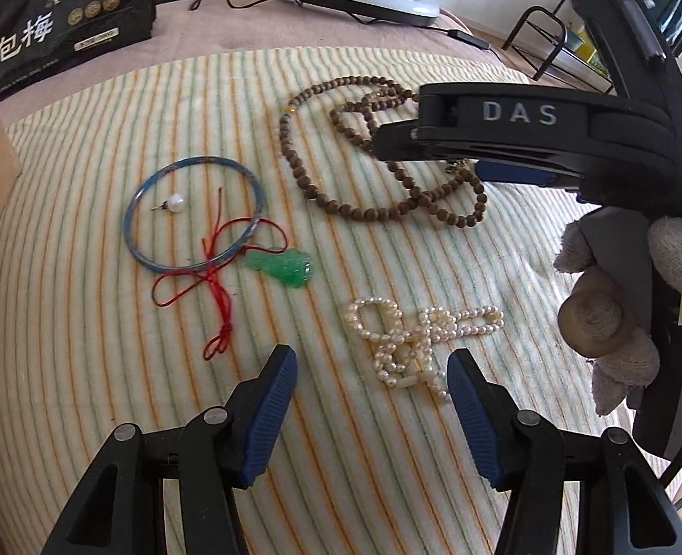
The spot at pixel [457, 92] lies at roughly 3.0 inches from the camera.
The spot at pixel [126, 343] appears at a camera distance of 4.3 inches.
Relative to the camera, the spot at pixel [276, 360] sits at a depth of 4.1 inches.
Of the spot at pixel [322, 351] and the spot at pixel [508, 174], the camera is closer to the spot at pixel [322, 351].
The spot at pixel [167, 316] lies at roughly 4.7 inches from the camera.
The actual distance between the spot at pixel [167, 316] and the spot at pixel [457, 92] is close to 5.2 inches.
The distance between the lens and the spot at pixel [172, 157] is 6.0 inches.
